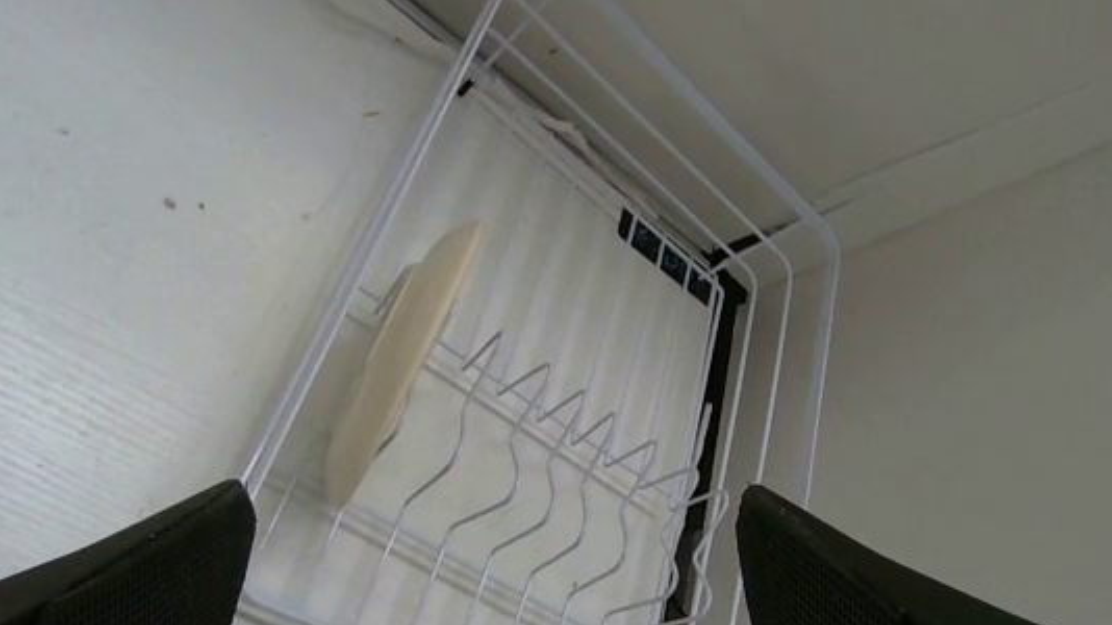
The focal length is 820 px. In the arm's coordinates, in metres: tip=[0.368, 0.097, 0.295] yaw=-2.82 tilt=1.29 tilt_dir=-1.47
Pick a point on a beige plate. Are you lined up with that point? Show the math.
Beige plate: pixel (411, 330)
Where the gripper would land if lowered vertically: (139, 608)
Gap right in the picture ≈ 0.056 m
Gap up in the picture ≈ 0.102 m
Picture right, in the arm's axes = (cos(yaw), sin(yaw)) = (cos(-2.82), sin(-2.82)) = (-0.949, -0.316)
Picture up, in the arm's axes = (-sin(yaw), cos(yaw)) = (0.316, -0.949)
Move = gap right × picture right + gap up × picture up = 0.056 × (-0.949, -0.316) + 0.102 × (0.316, -0.949) = (-0.021, -0.114) m
Target = tip + move = (0.368, 0.097) + (-0.021, -0.114) = (0.347, -0.017) m
Length of the move = √((-0.021)² + (-0.114)²) = 0.116 m
Lined up (within 0.02 m)? 0.116 ≥ 0.02, so no
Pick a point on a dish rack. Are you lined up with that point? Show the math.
Dish rack: pixel (513, 565)
Where the gripper would land if lowered vertically: (139, 608)
Gap right in the picture ≈ 0.208 m
Gap up in the picture ≈ 0.038 m
Picture right, in the arm's axes = (cos(yaw), sin(yaw)) = (cos(-2.82), sin(-2.82)) = (-0.949, -0.316)
Picture up, in the arm's axes = (-sin(yaw), cos(yaw)) = (0.316, -0.949)
Move = gap right × picture right + gap up × picture up = 0.208 × (-0.949, -0.316) + 0.038 × (0.316, -0.949) = (-0.185, -0.102) m
Target = tip + move = (0.368, 0.097) + (-0.185, -0.102) = (0.183, -0.005) m
Length of the move = √((-0.185)² + (-0.102)²) = 0.211 m
Lined up (within 0.02 m)? 0.211 ≥ 0.02, so no
